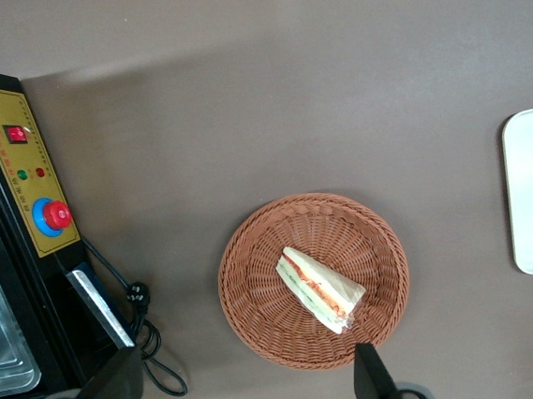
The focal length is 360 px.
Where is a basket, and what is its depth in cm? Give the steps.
Location: (247, 307)
Opposite edges: (218, 281), (409, 281)
Apparent span = 409 − 218 = 191 px
Physical span ≈ 29.6 cm
Depth = focal length × physical span ÷ apparent span = 360 × 29.6 ÷ 191 = 55.8 cm
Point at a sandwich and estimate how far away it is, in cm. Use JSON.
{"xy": [318, 289], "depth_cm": 52.8}
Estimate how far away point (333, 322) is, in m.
0.512
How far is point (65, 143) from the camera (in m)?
0.570
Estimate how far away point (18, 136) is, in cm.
51.0
